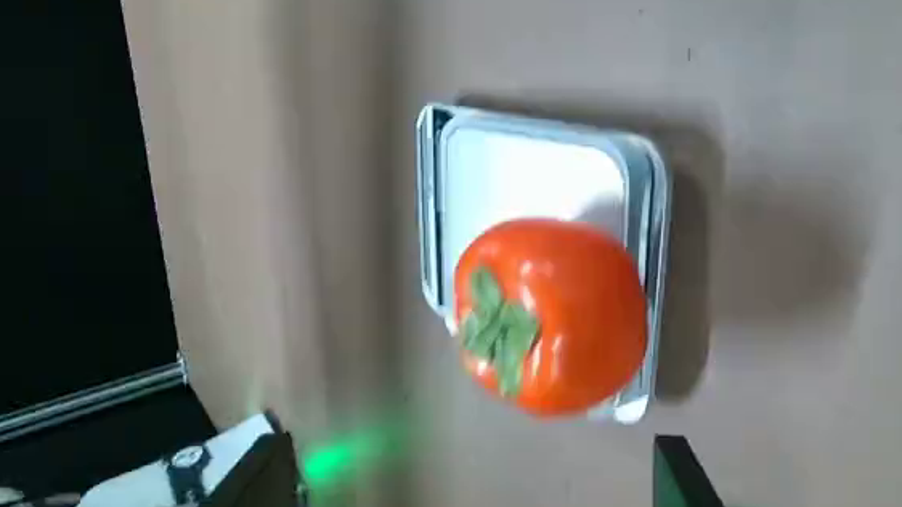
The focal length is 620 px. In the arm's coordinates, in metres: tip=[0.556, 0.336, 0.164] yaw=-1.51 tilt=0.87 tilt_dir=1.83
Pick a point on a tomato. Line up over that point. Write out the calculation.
Tomato: pixel (548, 289)
Spot straight below the gripper: (791, 284)
Offset right in the picture ≈ -0.045 m
Offset up in the picture ≈ 0.010 m
Picture right, in the arm's axes = (cos(yaw), sin(yaw)) = (cos(-1.51), sin(-1.51)) = (0.061, -0.998)
Picture up, in the arm's axes = (-sin(yaw), cos(yaw)) = (0.998, 0.061)
Move = offset right × picture right + offset up × picture up = -0.045 × (0.061, -0.998) + 0.010 × (0.998, 0.061) = (0.007, 0.046) m
Target = tip + move = (0.556, 0.336) + (0.007, 0.046) = (0.563, 0.382) m
Distance to move = √(0.007² + 0.046²) = 0.047 m
Lined up before moving (within 0.02 m)? 0.047 ≥ 0.02, so no
